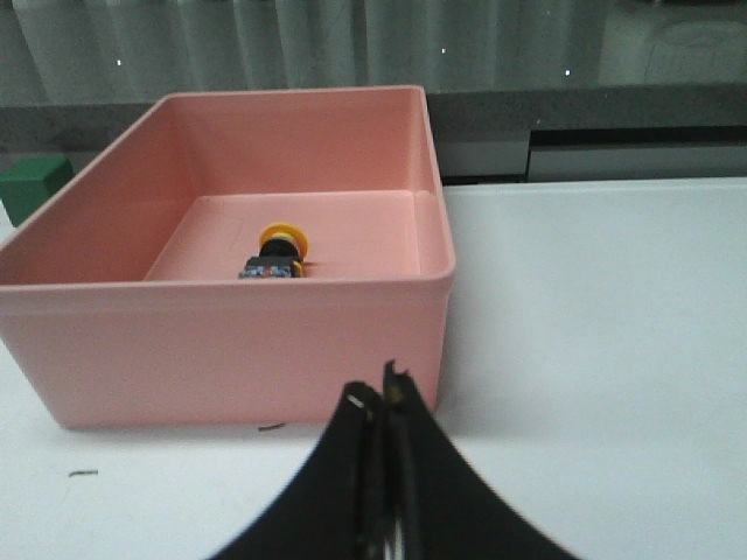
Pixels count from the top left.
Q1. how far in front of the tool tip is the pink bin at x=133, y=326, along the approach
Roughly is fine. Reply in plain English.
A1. Counting only the direction the gripper points, the pink bin at x=133, y=326 is ahead of the jaw tips by 16 cm.

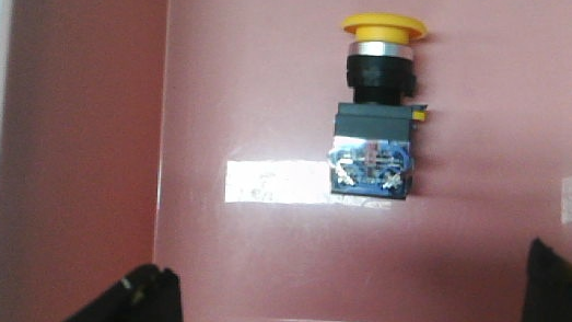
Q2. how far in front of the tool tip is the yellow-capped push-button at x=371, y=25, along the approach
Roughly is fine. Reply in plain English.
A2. Counting only the direction the gripper points, the yellow-capped push-button at x=371, y=25 is ahead of the jaw tips by 14 cm.

